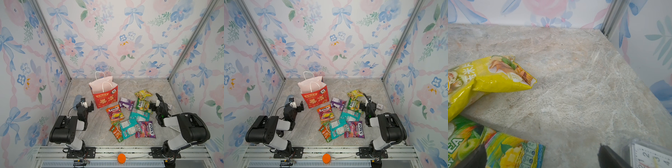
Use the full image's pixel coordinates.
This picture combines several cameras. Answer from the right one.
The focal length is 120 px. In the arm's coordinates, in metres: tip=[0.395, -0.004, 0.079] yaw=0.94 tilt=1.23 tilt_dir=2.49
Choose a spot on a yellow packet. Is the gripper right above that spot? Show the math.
Yellow packet: at (481, 80)
Where the gripper would land: (538, 167)
Gap right in the picture ≈ -0.072 m
Gap up in the picture ≈ 0.073 m
Picture right, in the arm's axes = (cos(yaw), sin(yaw)) = (cos(0.94), sin(0.94)) = (0.590, 0.808)
Picture up, in the arm's axes = (-sin(yaw), cos(yaw)) = (-0.808, 0.590)
Move = gap right · picture right + gap up · picture up = -0.072 · (0.590, 0.808) + 0.073 · (-0.808, 0.590) = (-0.101, -0.015) m
Goal = tip + move = (0.395, -0.004) + (-0.101, -0.015) = (0.294, -0.019) m
Distance to move = √((-0.101)² + (-0.015)²) = 0.102 m
Lined up (within 0.02 m)? 0.102 ≥ 0.02, so no
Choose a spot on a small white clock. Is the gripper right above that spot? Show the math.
Small white clock: at (654, 165)
Where the gripper would land: (538, 167)
Gap right in the picture ≈ 0.135 m
Gap up in the picture ≈ 0.002 m
Picture right, in the arm's axes = (cos(yaw), sin(yaw)) = (cos(0.94), sin(0.94)) = (0.590, 0.808)
Picture up, in the arm's axes = (-sin(yaw), cos(yaw)) = (-0.808, 0.590)
Move = gap right · picture right + gap up · picture up = 0.135 · (0.590, 0.808) + 0.002 · (-0.808, 0.590) = (0.078, 0.110) m
Goal = tip + move = (0.395, -0.004) + (0.078, 0.110) = (0.473, 0.106) m
Distance to move = √(0.078² + 0.110²) = 0.135 m
Lined up (within 0.02 m)? 0.135 ≥ 0.02, so no
